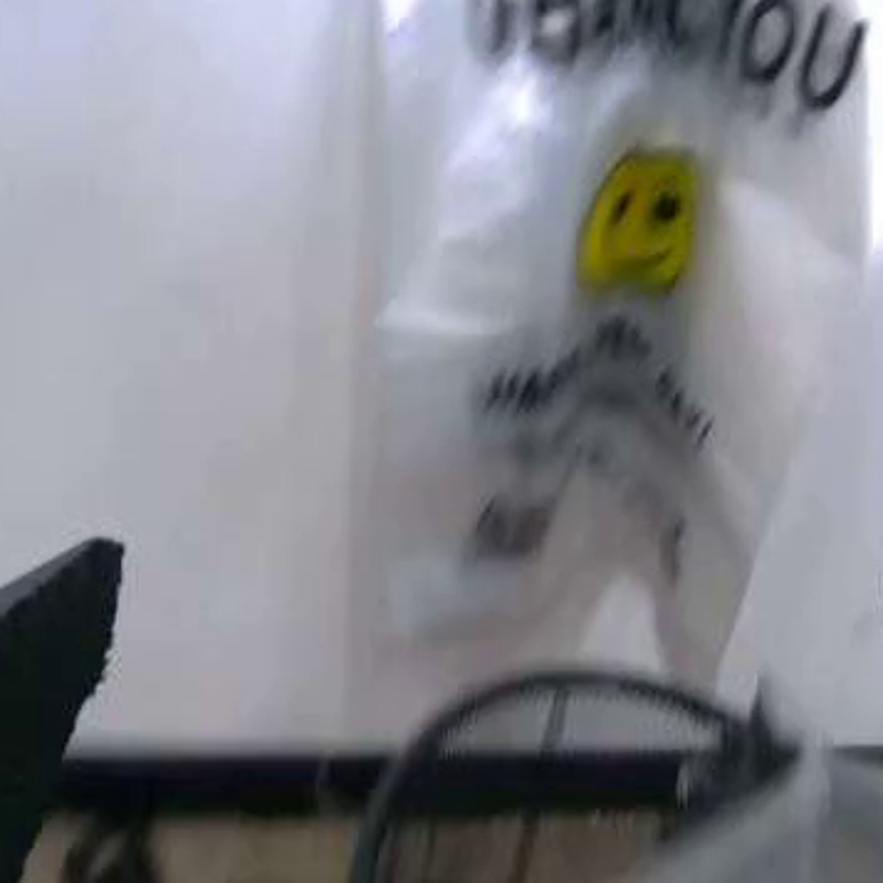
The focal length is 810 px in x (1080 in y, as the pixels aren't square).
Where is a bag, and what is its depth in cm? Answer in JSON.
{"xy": [644, 142], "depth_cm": 41.9}
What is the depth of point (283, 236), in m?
0.427
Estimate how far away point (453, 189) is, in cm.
38.5
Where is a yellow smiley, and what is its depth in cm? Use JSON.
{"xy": [639, 233], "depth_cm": 44.9}
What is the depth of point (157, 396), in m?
0.447
